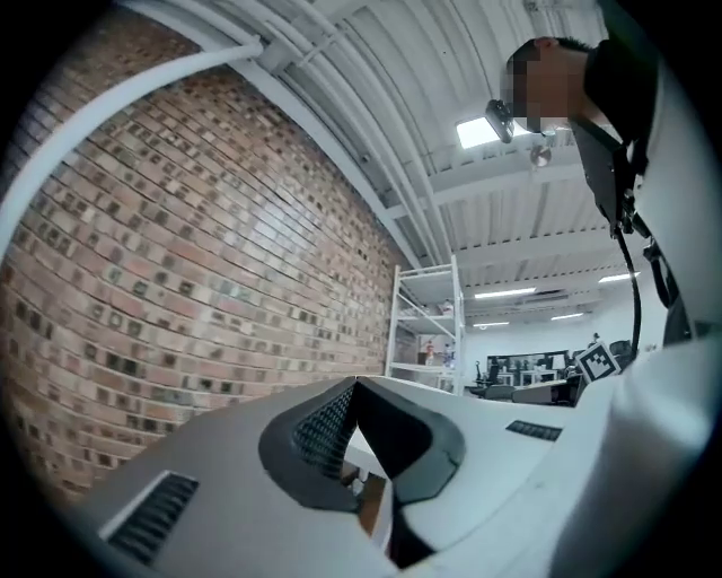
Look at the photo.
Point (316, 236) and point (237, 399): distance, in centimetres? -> approximately 86.4 centimetres
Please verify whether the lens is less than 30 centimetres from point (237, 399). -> no
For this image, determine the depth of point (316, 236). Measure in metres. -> approximately 0.942 metres
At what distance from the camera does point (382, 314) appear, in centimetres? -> approximately 150.7 centimetres
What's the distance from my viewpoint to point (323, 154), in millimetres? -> approximately 1046 millimetres
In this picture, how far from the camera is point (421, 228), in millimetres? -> approximately 2052 millimetres
